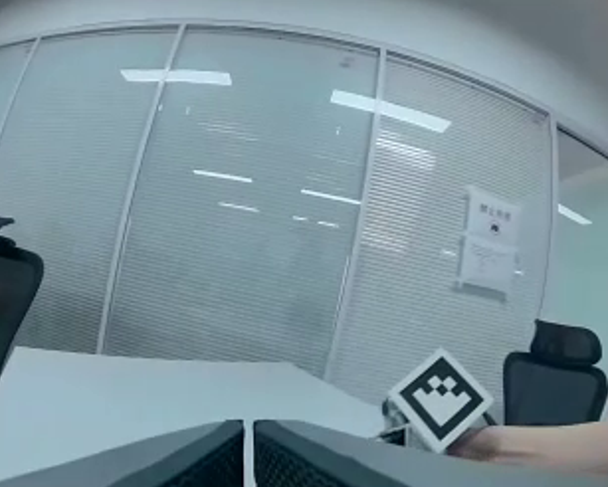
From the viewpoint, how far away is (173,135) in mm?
1346

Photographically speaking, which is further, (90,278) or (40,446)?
(90,278)

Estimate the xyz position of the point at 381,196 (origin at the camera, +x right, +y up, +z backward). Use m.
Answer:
(0.359, 0.217, -1.408)

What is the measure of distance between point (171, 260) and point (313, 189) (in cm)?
73.1

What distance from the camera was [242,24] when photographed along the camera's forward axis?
1.447 meters

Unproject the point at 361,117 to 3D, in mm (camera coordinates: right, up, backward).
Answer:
(291, 616, -1453)

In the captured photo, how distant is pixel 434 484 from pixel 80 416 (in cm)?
61.2

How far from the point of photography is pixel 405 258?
54.41 inches

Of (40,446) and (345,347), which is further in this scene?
(345,347)

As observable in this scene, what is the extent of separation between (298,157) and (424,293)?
2.819 feet

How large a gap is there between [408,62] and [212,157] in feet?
3.849

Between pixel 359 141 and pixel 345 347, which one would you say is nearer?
pixel 345 347

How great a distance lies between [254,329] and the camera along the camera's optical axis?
1270 mm

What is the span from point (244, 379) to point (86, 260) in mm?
1013

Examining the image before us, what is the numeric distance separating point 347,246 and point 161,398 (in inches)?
39.32

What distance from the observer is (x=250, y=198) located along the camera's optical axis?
1.343m

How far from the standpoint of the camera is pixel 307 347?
4.215 feet

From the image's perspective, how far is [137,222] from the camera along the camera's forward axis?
1.273 meters

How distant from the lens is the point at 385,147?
4.735 feet

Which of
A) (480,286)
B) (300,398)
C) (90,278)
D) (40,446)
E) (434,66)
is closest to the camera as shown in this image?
(40,446)

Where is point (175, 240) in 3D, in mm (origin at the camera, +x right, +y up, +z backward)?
(-584, 22, -1282)

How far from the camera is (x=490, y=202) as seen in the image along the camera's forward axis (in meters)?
1.463

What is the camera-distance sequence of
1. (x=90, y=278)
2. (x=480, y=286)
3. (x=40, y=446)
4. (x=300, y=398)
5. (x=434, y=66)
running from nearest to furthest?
(x=40, y=446)
(x=300, y=398)
(x=90, y=278)
(x=480, y=286)
(x=434, y=66)
